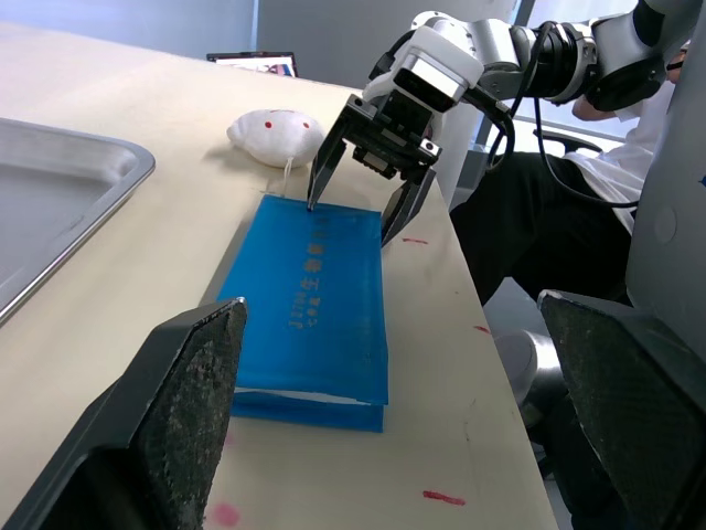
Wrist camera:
Question: I'd like the distance from the camera to the pack. A rough figure will do. Reply in plain English.
Answer: 22cm, roughly.

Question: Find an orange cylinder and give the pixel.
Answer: I don't see the orange cylinder anywhere in the frame.

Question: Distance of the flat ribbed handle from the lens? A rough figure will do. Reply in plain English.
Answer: I don't see any flat ribbed handle in this image.

Question: Estimate the true distance between pixel <61, 360> and pixel <285, 303>. A rough figure will do. Reply in plain English.
Answer: roughly 10cm

Question: What depth does the camera see pixel <91, 335> at? A rough figure will do. Reply in plain English.
Answer: Estimated at 20cm.

